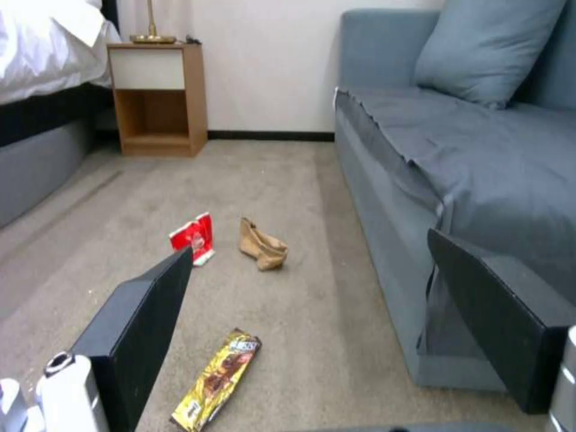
Report the depth value at the spot at (4,158). Give it in centimetres. A rough figure will do. Say it as you would aloud. -> Ninety-nine centimetres.
Which of the spot at (71,299) and the spot at (287,211) is the camera farther from? -> The spot at (287,211).
How far does the camera sit from the spot at (48,233)? Give it in centimetres. A rough figure will do. Say it as you would aloud. -> Ninety-seven centimetres.
How far back from the lens is the spot at (512,320)? Give it in centimetres. A rough figure will do. Say it as you would aloud. -> Eight centimetres.
Quick one: the spot at (259,55) nearer the lens than the spot at (377,258)? True or false? -> False.
distance the spot at (4,158) and the spot at (512,320)
Give it in centimetres. A rough figure will do. Say it as you would aloud. -> One hundred thirty-eight centimetres.
